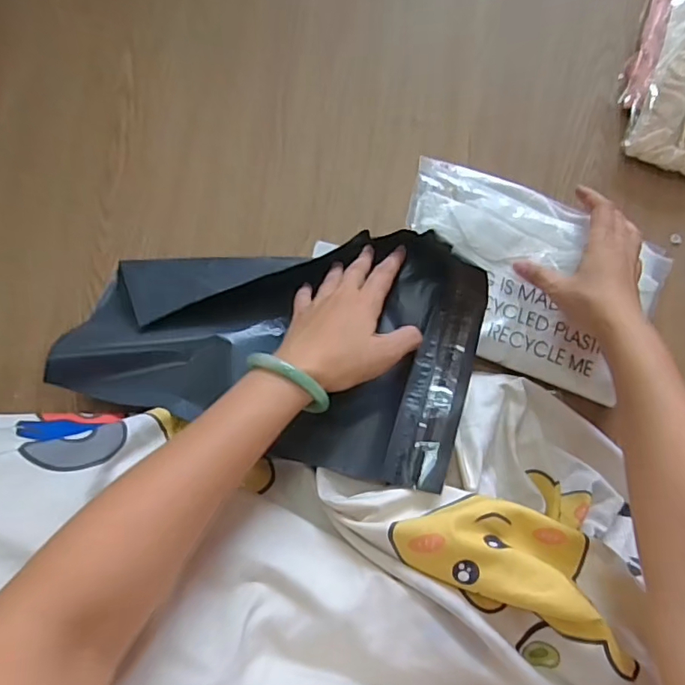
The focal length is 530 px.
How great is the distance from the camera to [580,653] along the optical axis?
349 mm

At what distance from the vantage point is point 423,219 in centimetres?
52.6

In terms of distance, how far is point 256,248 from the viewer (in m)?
0.552

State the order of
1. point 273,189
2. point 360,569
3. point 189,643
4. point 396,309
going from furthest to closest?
point 273,189 → point 396,309 → point 360,569 → point 189,643

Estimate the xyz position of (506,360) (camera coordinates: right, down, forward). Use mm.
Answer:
(163, 21, 507)

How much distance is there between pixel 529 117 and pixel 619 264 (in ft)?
0.705

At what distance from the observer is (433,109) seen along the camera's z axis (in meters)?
0.578

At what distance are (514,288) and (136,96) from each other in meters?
0.406

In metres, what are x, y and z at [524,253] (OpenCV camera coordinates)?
(0.184, -0.084, 0.527)

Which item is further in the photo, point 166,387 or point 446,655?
point 166,387

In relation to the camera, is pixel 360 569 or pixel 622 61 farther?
pixel 622 61

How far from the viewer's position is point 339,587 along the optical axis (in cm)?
37.4

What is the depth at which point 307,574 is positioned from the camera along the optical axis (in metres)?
0.376

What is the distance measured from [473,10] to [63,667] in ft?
2.143

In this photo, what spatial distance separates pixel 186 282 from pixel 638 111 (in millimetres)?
481

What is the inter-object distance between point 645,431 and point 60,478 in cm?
39.6

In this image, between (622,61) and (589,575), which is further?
(622,61)

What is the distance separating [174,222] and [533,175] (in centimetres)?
36.5

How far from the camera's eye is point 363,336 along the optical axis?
0.416m

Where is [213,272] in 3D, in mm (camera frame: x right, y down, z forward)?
(-112, -58, 518)

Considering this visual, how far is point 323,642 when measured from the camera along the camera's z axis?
36.2 cm

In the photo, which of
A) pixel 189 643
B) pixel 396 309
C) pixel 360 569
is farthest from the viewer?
pixel 396 309

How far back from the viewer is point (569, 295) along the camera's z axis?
0.451 m
